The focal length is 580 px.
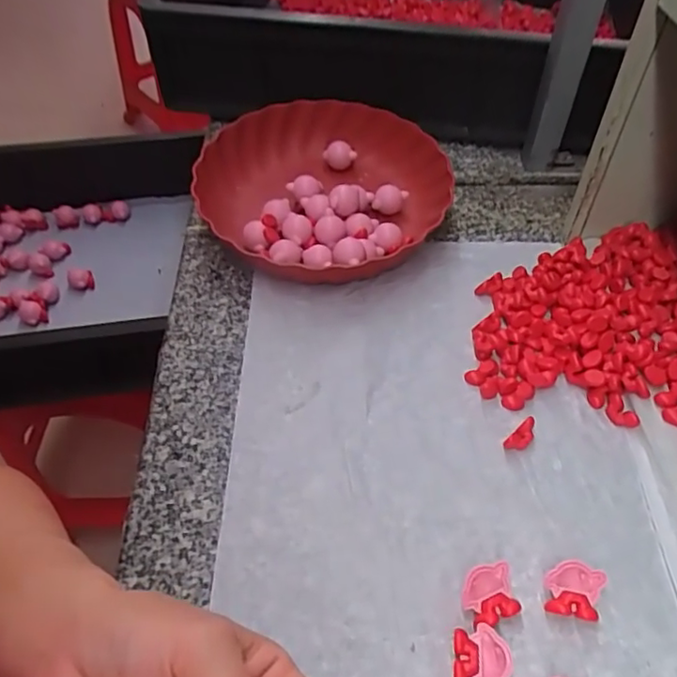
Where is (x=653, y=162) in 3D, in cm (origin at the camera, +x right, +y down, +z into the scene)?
(27.2, -15.2, 49.5)

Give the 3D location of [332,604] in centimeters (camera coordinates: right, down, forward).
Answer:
(-0.3, 16.7, 36.0)

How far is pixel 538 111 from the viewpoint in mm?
618

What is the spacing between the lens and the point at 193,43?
66.9cm

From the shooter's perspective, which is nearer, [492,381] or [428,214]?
[492,381]

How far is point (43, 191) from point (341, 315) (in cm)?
72.4

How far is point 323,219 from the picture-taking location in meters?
0.55

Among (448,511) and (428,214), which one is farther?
(428,214)

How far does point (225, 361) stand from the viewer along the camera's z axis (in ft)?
1.59

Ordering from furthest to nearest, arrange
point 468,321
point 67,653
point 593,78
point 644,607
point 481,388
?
point 593,78 > point 468,321 > point 481,388 > point 644,607 > point 67,653

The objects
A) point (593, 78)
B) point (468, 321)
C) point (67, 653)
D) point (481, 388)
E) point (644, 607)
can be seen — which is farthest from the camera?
point (593, 78)

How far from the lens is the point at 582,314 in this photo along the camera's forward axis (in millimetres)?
479

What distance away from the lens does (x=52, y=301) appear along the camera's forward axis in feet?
2.80

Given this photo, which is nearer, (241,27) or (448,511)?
(448,511)

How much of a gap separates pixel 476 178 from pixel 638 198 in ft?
0.60

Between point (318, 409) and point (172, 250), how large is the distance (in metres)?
0.58

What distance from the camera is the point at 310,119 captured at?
2.095 feet

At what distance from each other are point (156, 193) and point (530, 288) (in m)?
0.71

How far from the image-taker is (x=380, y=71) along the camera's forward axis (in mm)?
630

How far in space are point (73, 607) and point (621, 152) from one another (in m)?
0.51

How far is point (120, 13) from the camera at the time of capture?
1845 millimetres

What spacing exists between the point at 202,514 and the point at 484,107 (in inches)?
20.65

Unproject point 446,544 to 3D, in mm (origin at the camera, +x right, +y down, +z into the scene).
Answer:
(73, 139, 384)
